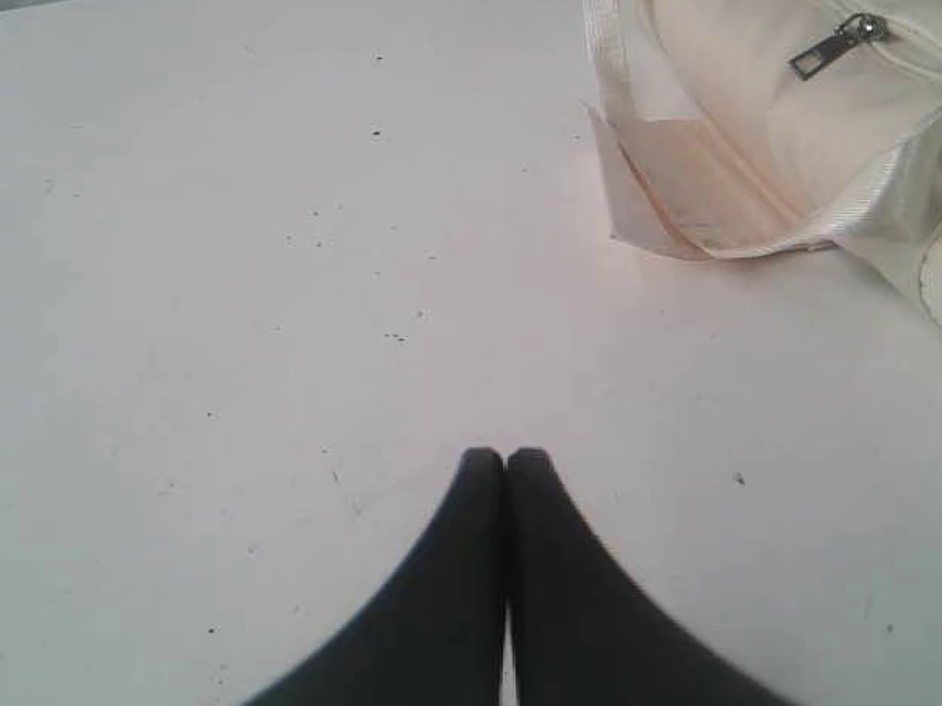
Measured left/right from the fingertips, the webbing handle at column 620, row 67 sits seven centimetres to the right.
In image space, the end effector points at the webbing handle at column 620, row 67 after moving up.
